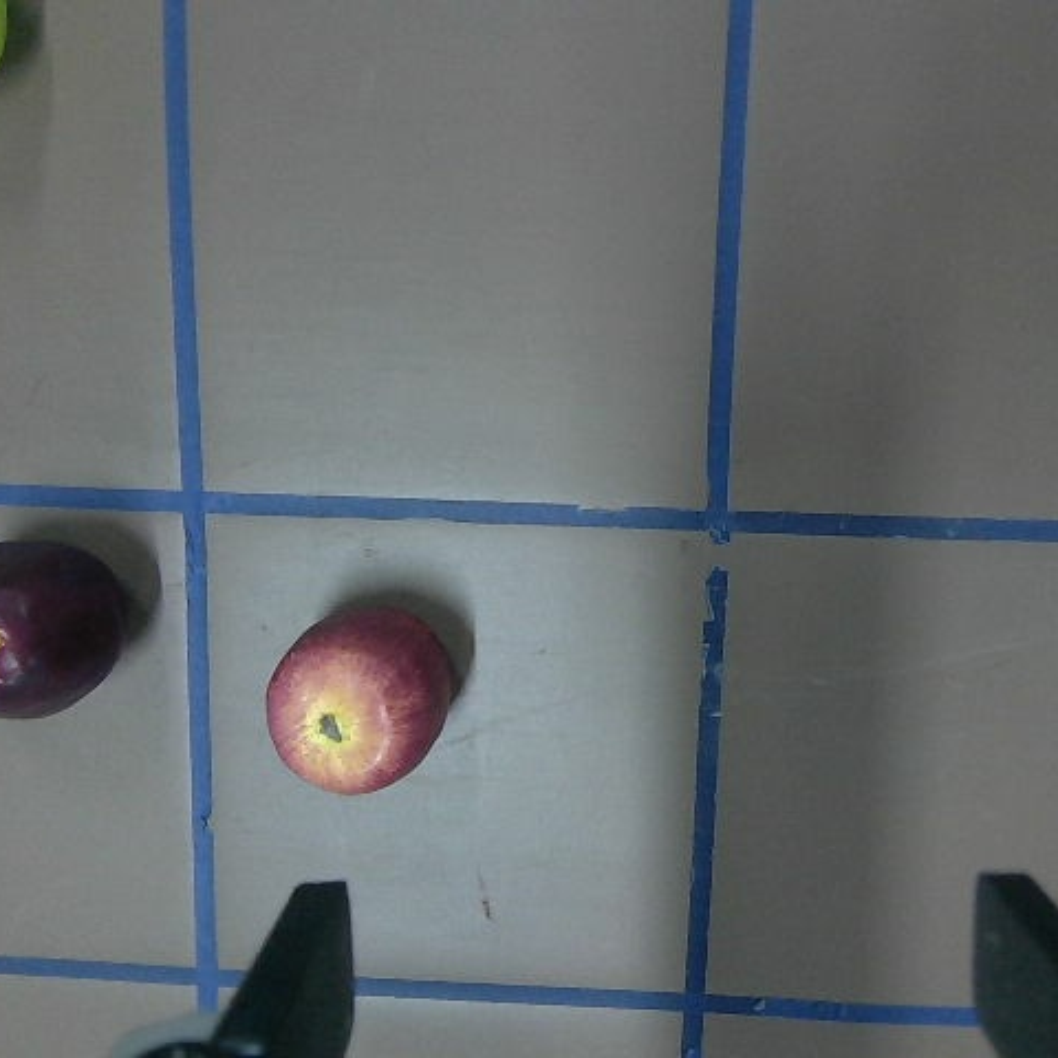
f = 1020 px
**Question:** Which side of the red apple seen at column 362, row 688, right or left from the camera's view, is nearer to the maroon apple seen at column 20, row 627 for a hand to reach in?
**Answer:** left

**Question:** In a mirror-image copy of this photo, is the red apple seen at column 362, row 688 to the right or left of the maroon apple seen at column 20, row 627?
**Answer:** left

